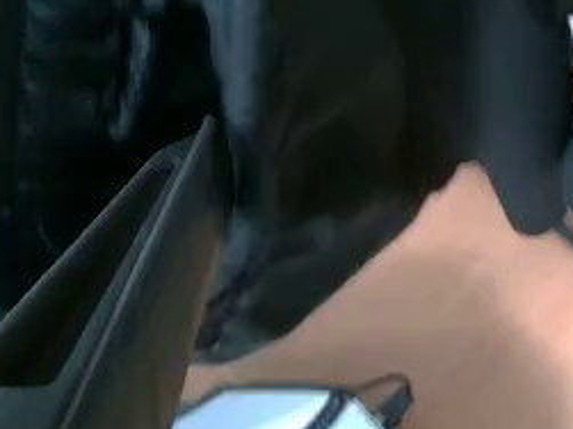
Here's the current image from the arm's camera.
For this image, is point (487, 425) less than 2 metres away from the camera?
yes
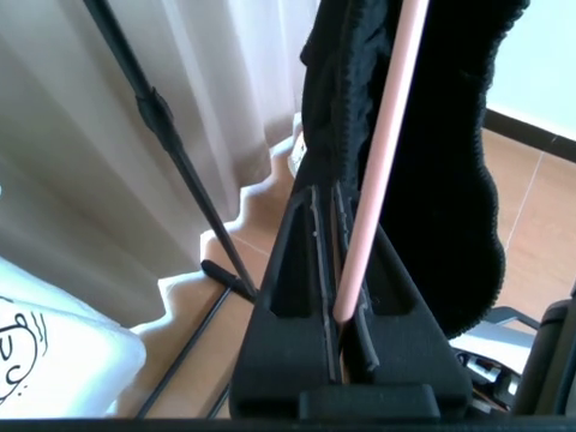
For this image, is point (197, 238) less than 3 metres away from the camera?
yes
